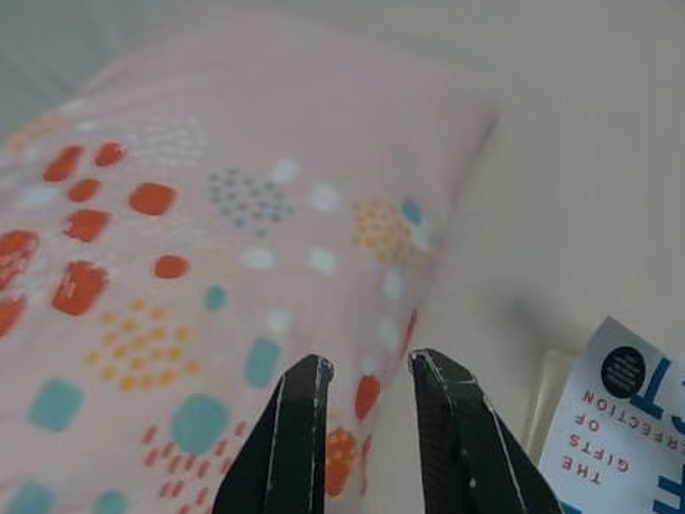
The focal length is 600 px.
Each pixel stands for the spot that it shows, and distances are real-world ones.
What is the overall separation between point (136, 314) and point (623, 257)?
1.381ft

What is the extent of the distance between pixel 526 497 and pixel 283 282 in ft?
1.000

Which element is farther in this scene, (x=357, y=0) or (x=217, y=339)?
(x=357, y=0)

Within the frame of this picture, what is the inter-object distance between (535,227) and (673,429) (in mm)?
219

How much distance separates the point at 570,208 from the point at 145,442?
44.6cm

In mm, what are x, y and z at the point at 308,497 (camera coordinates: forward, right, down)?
(73, -4, 29)

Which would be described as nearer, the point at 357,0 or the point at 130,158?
the point at 130,158

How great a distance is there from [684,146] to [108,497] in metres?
0.624

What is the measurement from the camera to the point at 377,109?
0.506 meters

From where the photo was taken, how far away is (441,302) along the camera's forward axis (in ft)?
1.691

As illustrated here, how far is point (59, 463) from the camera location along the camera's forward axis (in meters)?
0.290

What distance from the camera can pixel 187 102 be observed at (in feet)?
1.551

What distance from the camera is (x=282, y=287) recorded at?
0.369m

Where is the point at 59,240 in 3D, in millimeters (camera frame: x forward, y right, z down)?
(374, -178, -10)

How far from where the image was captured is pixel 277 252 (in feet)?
1.263

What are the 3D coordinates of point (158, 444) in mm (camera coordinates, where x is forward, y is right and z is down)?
(304, -95, 96)

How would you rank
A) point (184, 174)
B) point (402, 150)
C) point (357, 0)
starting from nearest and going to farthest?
point (184, 174)
point (402, 150)
point (357, 0)

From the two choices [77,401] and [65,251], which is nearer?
[77,401]

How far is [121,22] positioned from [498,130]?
0.553 meters

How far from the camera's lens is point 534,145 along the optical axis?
642 millimetres

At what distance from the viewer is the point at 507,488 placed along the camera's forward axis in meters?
0.074

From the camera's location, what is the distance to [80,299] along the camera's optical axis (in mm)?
343

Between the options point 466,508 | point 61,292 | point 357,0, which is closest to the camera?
point 466,508
